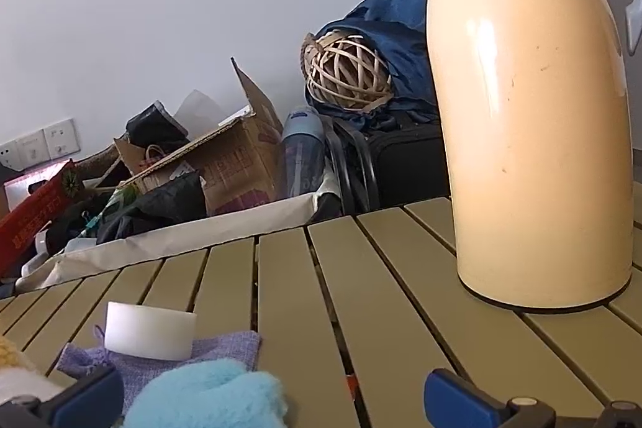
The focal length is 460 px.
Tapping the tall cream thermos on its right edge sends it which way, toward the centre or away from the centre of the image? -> Toward the centre.
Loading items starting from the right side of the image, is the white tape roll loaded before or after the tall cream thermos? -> After.
